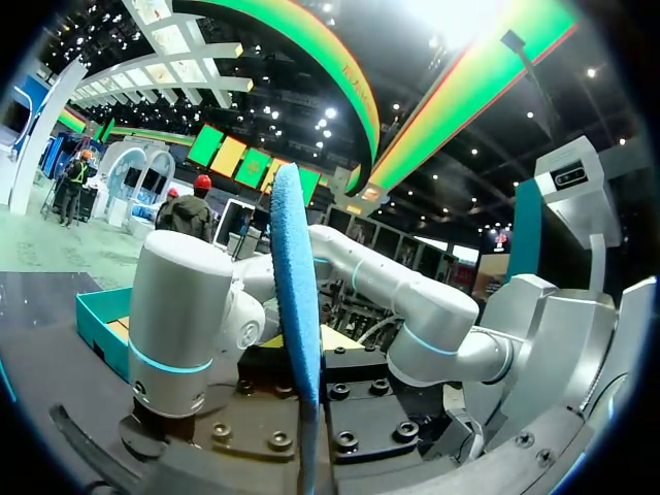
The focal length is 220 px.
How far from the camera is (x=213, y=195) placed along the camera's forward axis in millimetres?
6329

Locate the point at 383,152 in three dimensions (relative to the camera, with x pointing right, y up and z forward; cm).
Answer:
(168.3, 262.6, 550.2)

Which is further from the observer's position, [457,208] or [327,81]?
[457,208]

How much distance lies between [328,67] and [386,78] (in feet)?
5.017

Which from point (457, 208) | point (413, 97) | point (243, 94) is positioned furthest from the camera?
point (457, 208)

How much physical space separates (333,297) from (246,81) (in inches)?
215.88

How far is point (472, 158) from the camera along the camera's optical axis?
4.593m

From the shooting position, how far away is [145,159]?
3.863 meters

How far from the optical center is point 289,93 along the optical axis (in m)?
4.647

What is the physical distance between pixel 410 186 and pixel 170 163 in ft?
24.727

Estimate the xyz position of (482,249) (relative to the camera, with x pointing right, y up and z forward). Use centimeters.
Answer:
(553.6, -8.0, 610.4)

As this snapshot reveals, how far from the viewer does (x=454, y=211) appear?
6957 mm

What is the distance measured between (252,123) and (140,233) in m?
4.830

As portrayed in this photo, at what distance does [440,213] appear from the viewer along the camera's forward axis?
710.2cm

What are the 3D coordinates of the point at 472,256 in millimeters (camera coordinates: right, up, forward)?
(5002, -317, 6020)

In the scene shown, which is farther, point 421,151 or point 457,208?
point 457,208

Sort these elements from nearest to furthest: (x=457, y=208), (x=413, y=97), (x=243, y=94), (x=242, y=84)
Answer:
(x=413, y=97) < (x=242, y=84) < (x=243, y=94) < (x=457, y=208)

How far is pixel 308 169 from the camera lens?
7.018 meters

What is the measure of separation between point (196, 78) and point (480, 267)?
10305mm

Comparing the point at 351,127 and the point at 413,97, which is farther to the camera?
the point at 351,127

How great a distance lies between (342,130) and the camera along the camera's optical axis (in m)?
5.351

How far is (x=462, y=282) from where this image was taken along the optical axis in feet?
19.539

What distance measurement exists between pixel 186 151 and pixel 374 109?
608.5cm
